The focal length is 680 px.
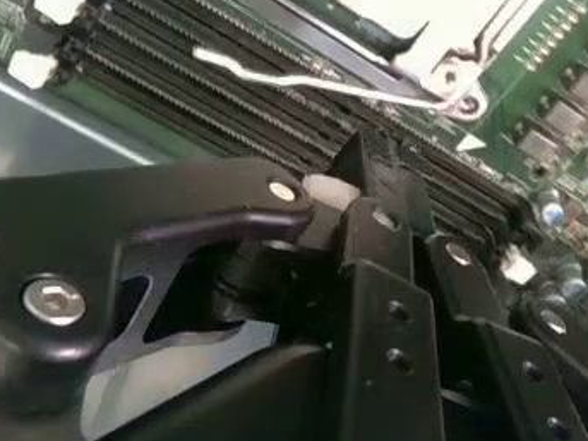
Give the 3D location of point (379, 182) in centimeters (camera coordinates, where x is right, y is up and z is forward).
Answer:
(1.7, 0.8, 13.5)

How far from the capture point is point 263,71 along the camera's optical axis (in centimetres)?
18.7

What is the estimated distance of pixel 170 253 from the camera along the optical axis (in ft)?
0.304

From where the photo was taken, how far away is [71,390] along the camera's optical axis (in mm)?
71

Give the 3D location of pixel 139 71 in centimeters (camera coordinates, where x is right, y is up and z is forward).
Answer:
(-4.2, 4.1, 18.9)

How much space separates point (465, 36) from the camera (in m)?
0.173

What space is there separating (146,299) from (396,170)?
68 mm

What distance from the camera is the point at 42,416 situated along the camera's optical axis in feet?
0.233

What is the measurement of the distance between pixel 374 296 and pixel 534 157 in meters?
0.117

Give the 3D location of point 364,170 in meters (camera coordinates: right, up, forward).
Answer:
(0.014, 0.010, 0.137)

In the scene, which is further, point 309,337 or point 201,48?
point 201,48

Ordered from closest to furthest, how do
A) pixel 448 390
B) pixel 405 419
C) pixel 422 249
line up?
1. pixel 405 419
2. pixel 448 390
3. pixel 422 249

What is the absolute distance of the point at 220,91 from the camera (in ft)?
0.630

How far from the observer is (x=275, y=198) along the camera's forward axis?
10.8 centimetres

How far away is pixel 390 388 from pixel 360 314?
0.041ft

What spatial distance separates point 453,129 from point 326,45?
0.146 ft

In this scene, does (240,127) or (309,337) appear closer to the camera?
(309,337)

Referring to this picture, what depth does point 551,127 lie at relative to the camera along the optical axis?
0.190 meters

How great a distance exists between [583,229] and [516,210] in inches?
1.04

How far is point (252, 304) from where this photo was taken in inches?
4.33

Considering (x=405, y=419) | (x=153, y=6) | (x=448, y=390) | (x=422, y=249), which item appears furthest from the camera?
(x=153, y=6)

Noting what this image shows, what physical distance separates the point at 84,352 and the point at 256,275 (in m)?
0.042
